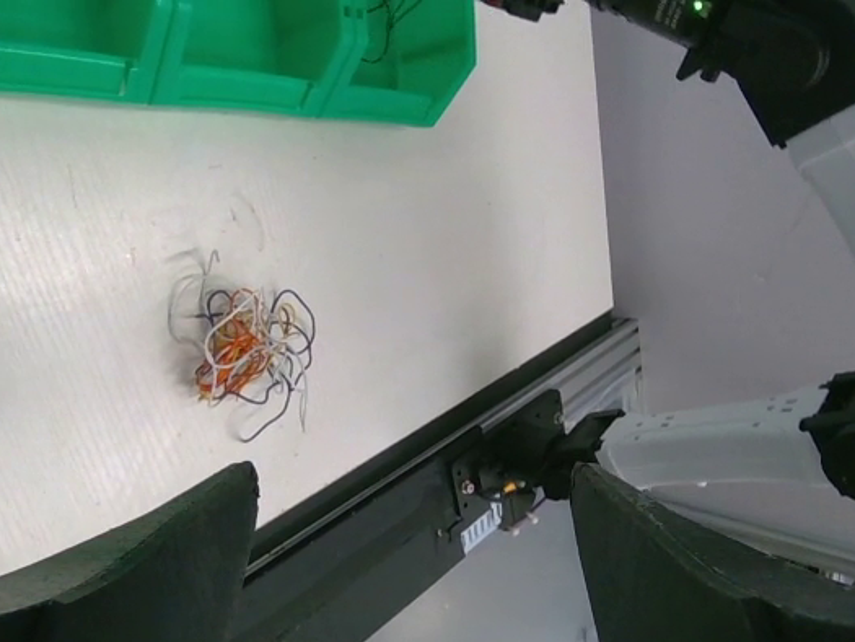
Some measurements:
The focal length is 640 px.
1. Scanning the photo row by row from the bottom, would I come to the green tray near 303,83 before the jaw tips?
No.
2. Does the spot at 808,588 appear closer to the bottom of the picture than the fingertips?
Yes.
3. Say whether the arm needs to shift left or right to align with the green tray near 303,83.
Left, as far as I can tell.
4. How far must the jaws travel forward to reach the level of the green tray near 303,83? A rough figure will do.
Around 35 centimeters to go.
